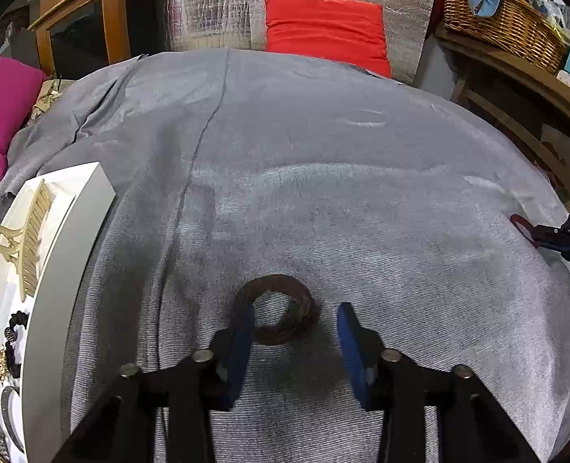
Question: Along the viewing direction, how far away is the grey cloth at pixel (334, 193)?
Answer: Approx. 21.3 centimetres.

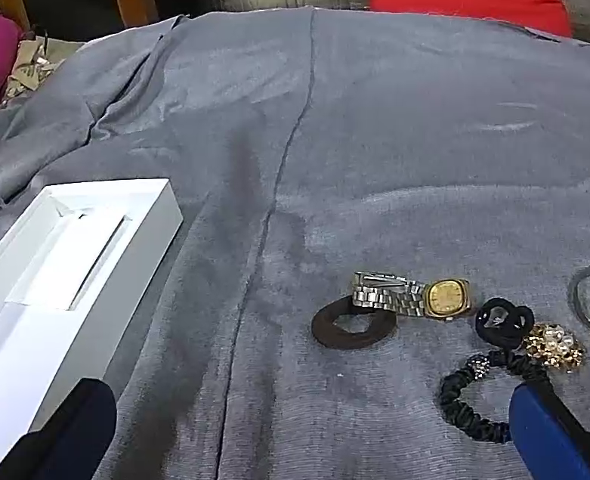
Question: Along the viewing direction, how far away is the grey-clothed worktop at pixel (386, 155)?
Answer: Approx. 41.2 centimetres.

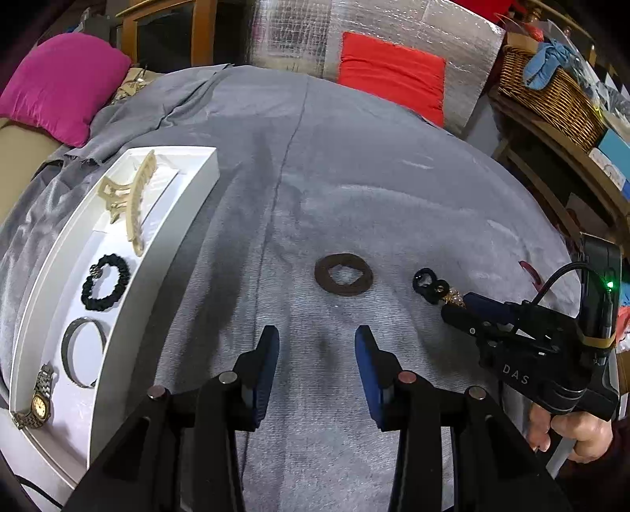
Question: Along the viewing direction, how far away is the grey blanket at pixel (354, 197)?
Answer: Approx. 27.9 centimetres.

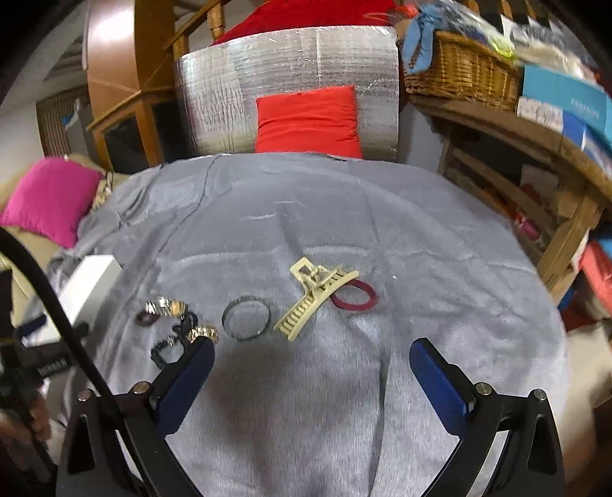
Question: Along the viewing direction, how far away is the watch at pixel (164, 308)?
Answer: Approx. 28.9 centimetres.

